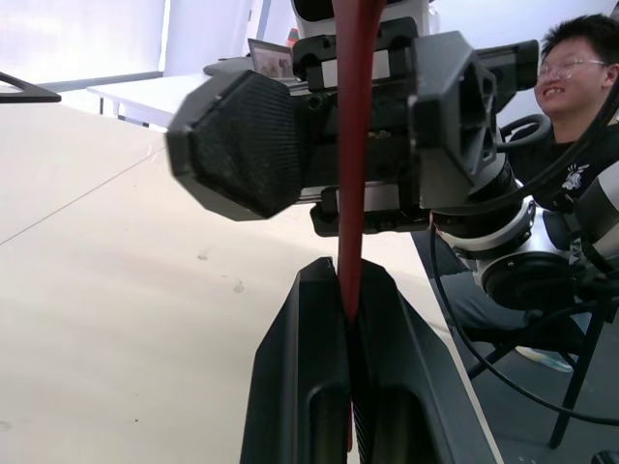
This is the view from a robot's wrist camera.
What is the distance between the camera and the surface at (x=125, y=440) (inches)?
It's about 7.7 in away.

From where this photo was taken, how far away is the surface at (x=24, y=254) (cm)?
Around 29.8 cm.

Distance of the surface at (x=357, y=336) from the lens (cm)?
Around 6.7 cm.

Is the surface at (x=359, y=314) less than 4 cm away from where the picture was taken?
No.

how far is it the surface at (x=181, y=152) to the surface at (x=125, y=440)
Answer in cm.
They're about 18.6 cm apart.

